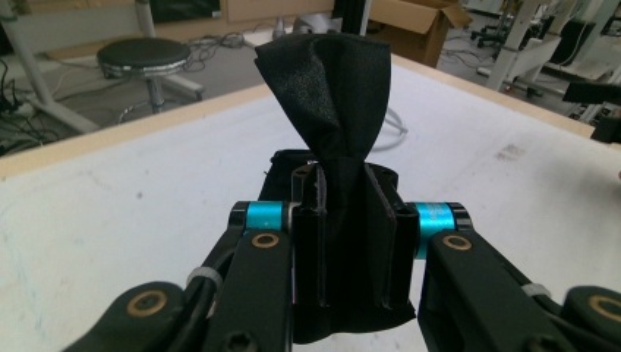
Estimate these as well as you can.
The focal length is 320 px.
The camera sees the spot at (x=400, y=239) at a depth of 3 inches.
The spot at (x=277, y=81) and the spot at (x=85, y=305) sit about 8 inches from each other.
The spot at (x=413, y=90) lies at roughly 21 inches from the camera.
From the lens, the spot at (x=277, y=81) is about 4 inches away.
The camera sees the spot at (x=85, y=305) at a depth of 8 inches.
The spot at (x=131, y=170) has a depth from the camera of 12 inches.
